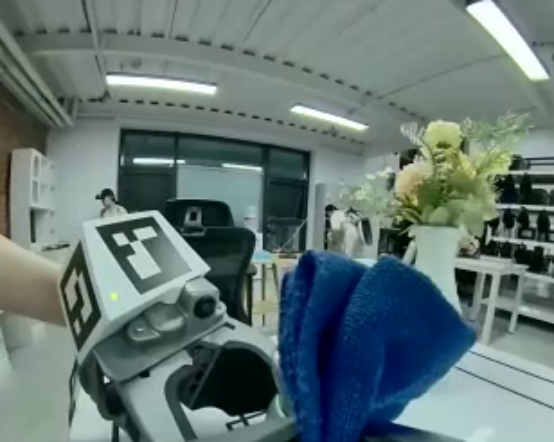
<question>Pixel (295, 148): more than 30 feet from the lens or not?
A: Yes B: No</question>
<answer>B: No</answer>
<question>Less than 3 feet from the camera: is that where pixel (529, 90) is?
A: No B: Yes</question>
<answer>A: No</answer>
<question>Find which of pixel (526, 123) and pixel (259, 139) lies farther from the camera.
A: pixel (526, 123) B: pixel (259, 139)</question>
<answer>B: pixel (259, 139)</answer>
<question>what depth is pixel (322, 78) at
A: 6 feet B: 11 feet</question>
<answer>B: 11 feet</answer>
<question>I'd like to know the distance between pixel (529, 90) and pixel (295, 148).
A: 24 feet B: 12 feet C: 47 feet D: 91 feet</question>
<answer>B: 12 feet</answer>
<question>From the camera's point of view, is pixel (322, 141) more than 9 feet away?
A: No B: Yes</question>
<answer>B: Yes</answer>
